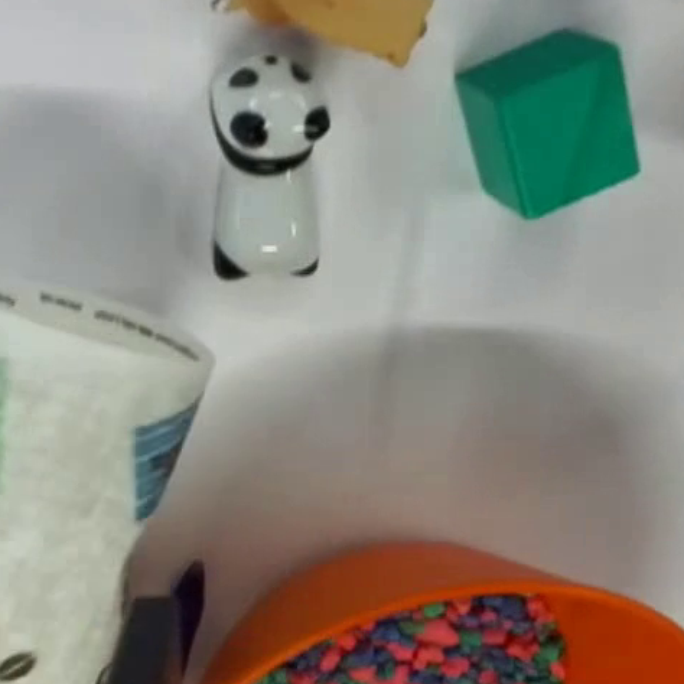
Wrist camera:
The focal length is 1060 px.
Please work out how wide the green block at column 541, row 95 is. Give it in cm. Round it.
4cm

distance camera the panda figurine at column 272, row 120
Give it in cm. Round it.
23cm

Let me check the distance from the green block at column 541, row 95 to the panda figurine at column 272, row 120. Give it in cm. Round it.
6cm

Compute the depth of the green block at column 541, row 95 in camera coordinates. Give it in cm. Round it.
23cm

